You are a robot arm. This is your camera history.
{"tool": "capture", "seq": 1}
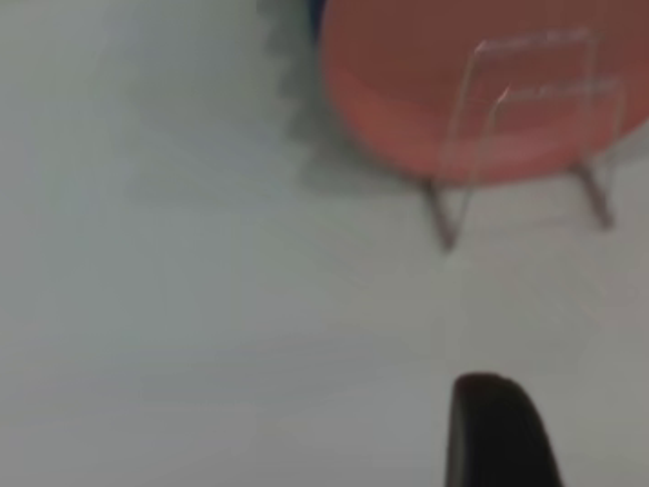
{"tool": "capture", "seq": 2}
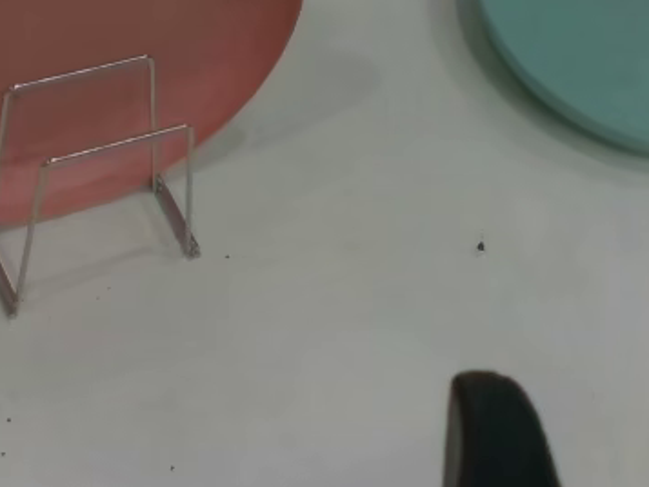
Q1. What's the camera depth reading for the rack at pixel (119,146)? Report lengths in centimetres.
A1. 48.1 centimeters.

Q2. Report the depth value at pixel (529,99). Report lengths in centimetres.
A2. 58.6 centimeters.

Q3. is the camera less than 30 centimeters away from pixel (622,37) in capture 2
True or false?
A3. False.

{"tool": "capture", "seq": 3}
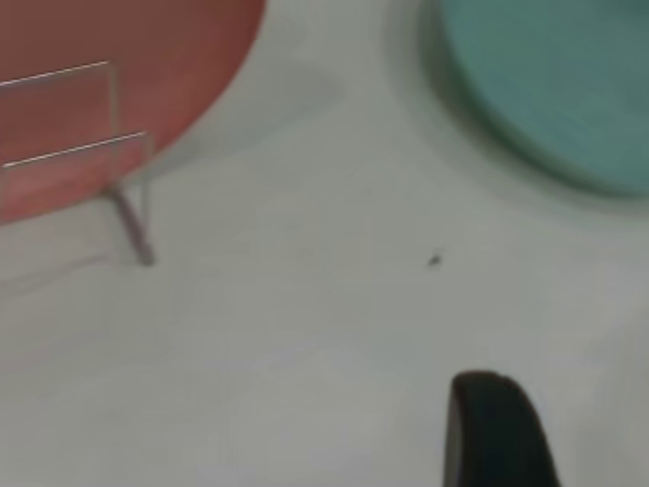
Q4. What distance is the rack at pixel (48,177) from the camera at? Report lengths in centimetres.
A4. 48.5 centimeters.

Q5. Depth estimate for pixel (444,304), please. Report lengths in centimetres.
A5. 52.2 centimeters.

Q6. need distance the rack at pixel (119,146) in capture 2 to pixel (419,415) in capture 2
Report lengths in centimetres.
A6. 17.4 centimeters.

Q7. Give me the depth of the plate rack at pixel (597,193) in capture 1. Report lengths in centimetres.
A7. 59.8 centimeters.

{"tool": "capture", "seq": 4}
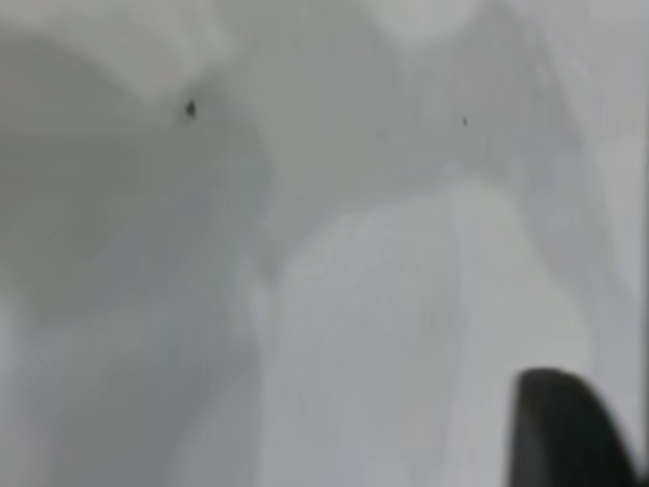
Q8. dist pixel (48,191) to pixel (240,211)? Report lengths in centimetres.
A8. 7.3 centimeters.

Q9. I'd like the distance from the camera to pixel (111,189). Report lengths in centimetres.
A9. 32.0 centimeters.

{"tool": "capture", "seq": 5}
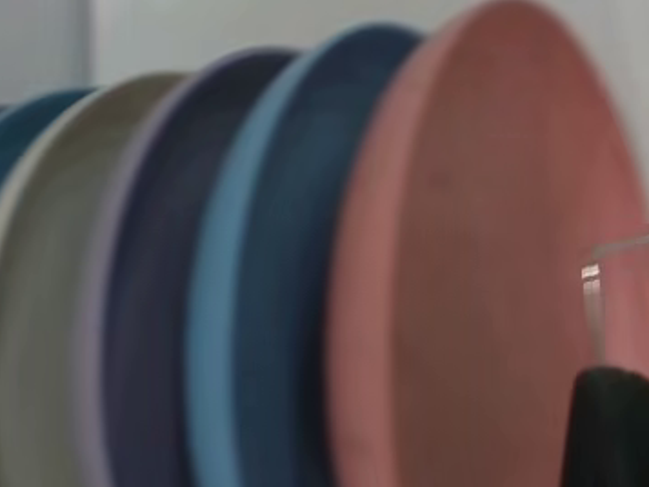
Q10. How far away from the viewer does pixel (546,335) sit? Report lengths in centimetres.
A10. 33.6 centimeters.

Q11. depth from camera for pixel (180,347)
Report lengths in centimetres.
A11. 27.5 centimeters.

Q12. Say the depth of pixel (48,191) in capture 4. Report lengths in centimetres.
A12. 30.4 centimeters.

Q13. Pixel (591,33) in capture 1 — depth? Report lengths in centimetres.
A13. 56.1 centimeters.

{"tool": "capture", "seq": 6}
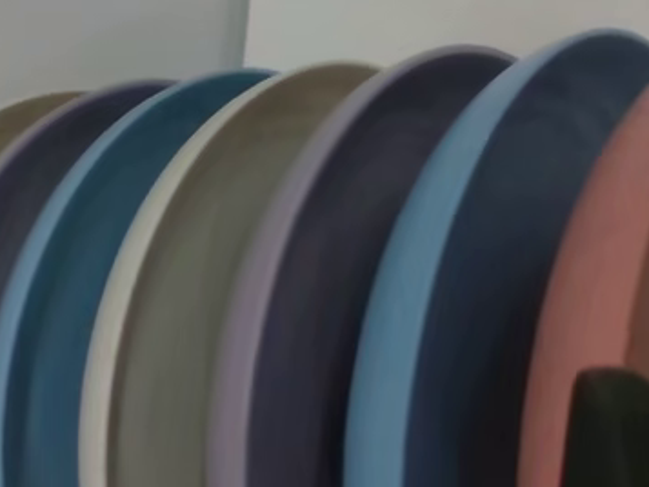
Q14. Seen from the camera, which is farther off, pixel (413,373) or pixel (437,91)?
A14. Pixel (437,91).

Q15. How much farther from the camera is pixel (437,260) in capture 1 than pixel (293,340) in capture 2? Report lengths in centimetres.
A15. 8.7 centimeters.

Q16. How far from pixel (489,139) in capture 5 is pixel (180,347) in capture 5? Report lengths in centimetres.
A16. 10.7 centimeters.

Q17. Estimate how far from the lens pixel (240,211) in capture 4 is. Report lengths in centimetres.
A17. 35.8 centimeters.

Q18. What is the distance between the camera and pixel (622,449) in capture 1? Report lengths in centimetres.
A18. 50.7 centimeters.

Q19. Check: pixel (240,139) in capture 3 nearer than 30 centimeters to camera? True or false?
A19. False.

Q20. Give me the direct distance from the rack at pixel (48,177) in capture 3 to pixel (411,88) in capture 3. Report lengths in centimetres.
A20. 20.4 centimeters.

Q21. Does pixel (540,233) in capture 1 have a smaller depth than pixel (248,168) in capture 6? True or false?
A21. False.

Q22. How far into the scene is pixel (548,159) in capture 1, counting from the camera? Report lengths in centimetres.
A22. 60.1 centimeters.

